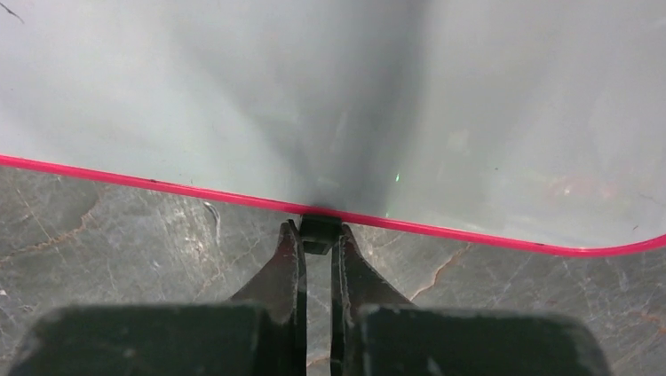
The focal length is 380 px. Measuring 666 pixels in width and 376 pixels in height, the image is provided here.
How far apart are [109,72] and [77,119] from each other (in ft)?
0.076

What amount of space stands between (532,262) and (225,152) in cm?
15.1

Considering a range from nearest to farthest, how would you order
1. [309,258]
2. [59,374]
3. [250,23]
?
[59,374] < [309,258] < [250,23]

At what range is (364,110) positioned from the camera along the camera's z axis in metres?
0.142

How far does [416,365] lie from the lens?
1.23 inches

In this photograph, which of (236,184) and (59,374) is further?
(236,184)

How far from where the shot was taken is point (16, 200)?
0.509ft

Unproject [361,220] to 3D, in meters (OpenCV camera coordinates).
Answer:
(0.012, 0.014, 0.164)

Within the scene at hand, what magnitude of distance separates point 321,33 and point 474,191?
0.088 m

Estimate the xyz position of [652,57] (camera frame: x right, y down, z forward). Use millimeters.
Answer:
(113, -46, 136)

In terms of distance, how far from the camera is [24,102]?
0.447 feet

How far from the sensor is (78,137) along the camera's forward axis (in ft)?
0.470

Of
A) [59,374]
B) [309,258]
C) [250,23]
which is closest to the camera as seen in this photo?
[59,374]

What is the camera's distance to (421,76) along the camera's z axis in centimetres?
13.7

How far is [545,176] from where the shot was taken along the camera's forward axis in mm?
158

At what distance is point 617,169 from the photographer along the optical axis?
15.8 centimetres

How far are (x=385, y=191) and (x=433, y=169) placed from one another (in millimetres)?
21

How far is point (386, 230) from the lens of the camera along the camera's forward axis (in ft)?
0.567

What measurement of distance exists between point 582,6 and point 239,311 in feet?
0.494

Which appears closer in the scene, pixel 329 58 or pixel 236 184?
pixel 329 58

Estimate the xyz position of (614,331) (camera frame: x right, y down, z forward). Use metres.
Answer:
(0.149, 0.076, 0.203)

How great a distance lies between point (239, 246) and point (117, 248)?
53 mm

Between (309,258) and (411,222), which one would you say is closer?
(309,258)
